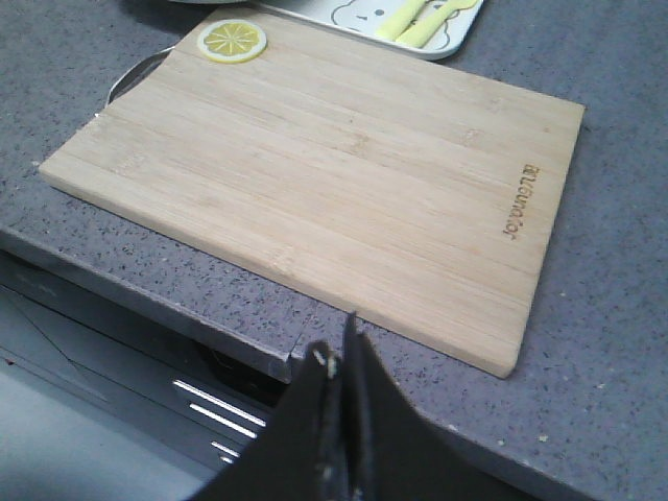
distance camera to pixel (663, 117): 42 cm
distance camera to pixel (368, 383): 9 cm
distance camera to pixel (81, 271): 33 cm
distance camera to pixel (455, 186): 35 cm
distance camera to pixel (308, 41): 44 cm
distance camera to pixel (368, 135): 38 cm
